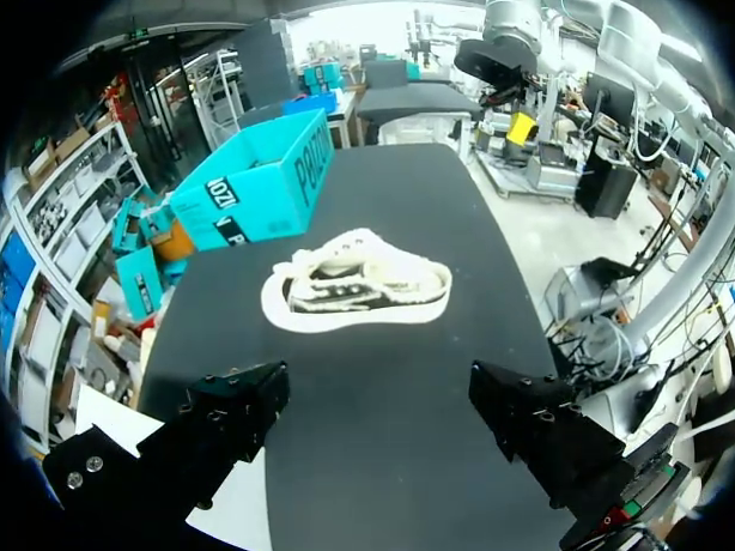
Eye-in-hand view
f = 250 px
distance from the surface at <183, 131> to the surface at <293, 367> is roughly three hundred sixty-two centimetres
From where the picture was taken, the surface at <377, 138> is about one hundred twenty-seven centimetres away.
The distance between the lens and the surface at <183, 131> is two hundred twenty-four centimetres.
